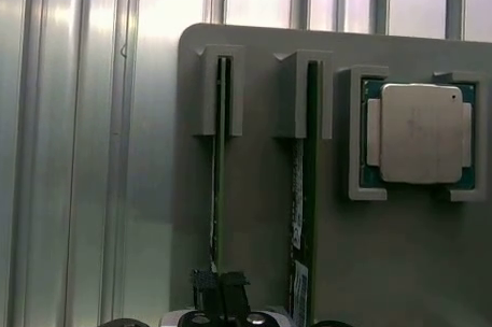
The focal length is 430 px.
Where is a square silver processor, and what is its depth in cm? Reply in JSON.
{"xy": [418, 142], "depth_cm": 18.1}
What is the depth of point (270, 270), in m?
0.185
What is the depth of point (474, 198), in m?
0.186
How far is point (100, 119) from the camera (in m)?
0.188
